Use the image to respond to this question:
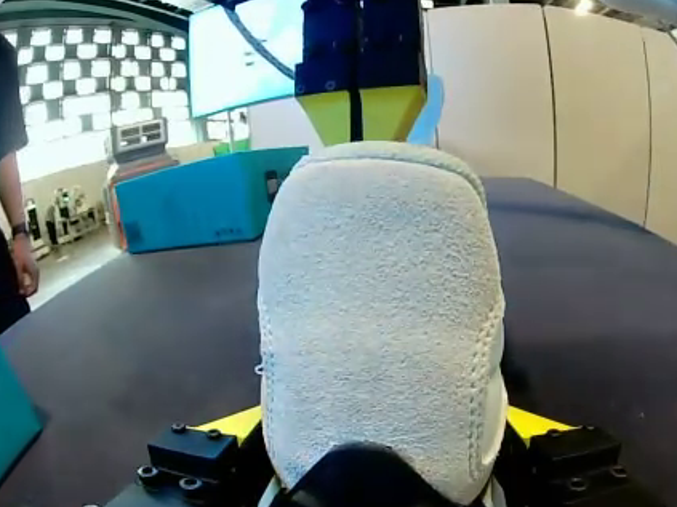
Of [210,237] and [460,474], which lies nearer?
[460,474]

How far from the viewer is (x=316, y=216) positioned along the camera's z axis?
73 mm

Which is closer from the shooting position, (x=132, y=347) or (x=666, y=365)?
(x=666, y=365)

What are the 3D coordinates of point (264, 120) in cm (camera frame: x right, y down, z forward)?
(-64.7, -112.4, 268.1)

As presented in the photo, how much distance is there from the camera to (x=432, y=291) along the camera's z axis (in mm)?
67

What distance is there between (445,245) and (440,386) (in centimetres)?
2.9

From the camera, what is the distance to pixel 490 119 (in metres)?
1.962

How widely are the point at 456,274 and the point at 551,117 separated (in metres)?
2.375

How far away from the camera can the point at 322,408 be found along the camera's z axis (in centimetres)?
6.7

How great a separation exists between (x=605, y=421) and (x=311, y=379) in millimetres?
149

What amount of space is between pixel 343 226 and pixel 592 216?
1.964 ft

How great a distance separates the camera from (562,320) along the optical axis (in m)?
0.202

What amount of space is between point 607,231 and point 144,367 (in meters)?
0.586

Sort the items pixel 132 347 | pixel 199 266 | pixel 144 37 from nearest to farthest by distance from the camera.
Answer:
1. pixel 132 347
2. pixel 199 266
3. pixel 144 37

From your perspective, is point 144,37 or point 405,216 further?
point 144,37

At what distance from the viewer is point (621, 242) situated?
337 millimetres

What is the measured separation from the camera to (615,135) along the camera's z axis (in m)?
1.633

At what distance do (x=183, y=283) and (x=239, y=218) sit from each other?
16.7 cm

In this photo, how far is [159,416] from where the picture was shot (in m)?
0.164

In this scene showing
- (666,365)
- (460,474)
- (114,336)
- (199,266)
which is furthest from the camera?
(199,266)

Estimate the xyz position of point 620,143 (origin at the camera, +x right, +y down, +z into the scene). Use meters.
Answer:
(1.884, -0.825, 1.639)

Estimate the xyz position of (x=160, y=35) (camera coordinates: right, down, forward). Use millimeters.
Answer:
(-3957, -4650, 5392)

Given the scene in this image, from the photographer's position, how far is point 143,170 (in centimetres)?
273.4
